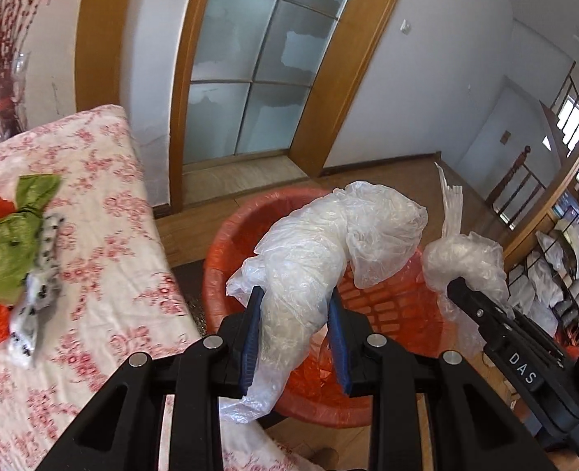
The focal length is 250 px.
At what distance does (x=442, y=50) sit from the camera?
1394mm

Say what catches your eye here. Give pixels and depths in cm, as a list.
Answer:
- red-flowered cloth (104,225): 19.5 cm
- crumpled whitish plastic bag (318,250): 12.8 cm
- orange trash basket (231,242): 24.3 cm

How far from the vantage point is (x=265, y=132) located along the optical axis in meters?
1.582

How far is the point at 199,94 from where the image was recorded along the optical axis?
43.20 inches

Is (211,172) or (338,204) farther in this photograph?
(211,172)

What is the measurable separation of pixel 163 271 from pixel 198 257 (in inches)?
37.81

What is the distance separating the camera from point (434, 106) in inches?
80.82

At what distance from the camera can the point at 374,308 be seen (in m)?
0.384

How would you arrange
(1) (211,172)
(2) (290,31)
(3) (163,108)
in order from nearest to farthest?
(3) (163,108)
(2) (290,31)
(1) (211,172)

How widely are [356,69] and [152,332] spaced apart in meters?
1.522

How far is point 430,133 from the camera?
2.493 metres

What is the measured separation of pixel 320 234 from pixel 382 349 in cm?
7.5

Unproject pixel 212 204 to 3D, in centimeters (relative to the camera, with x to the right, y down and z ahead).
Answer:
(-42.3, -17.1, 134.1)

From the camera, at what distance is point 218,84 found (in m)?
1.114

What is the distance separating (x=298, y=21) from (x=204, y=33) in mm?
545

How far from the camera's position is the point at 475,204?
2835 mm

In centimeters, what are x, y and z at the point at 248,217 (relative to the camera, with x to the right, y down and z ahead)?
(-4.4, -2.0, 27.3)
